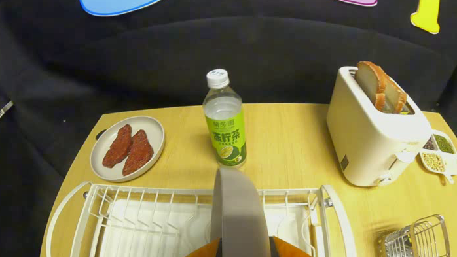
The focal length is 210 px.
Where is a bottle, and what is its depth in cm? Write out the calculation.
Location: (223, 101)
Edges: (206, 120), (242, 116)
Apparent size = √((242 − 206)² + (120 − 116)²) = 36 px
Actual size ≈ 5.3 cm
Distance = focal length × actual size ÷ apparent size = 210 × 5.3 ÷ 36 = 30.9 cm
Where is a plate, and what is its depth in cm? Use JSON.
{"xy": [145, 123], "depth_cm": 48.0}
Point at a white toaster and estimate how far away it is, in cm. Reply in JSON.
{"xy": [380, 139], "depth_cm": 25.9}
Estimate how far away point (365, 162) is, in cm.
30.9
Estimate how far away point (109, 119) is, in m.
0.535
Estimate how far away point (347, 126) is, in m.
0.348
